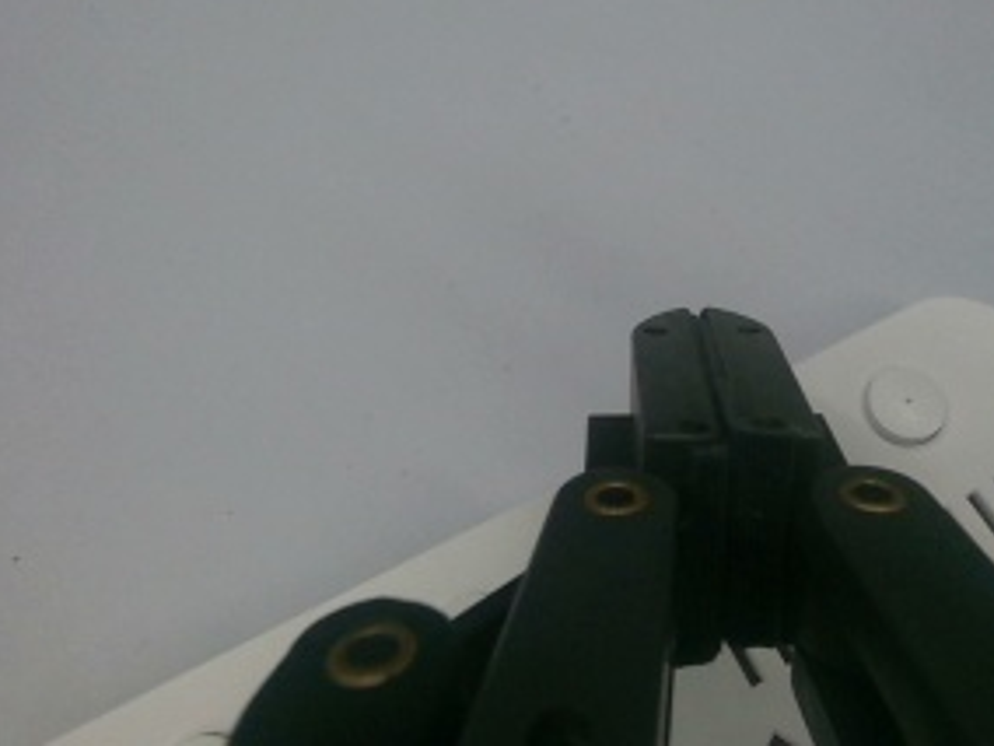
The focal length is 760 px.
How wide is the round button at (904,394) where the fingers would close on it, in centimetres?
1.5 cm
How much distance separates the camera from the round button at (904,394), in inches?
5.4 in
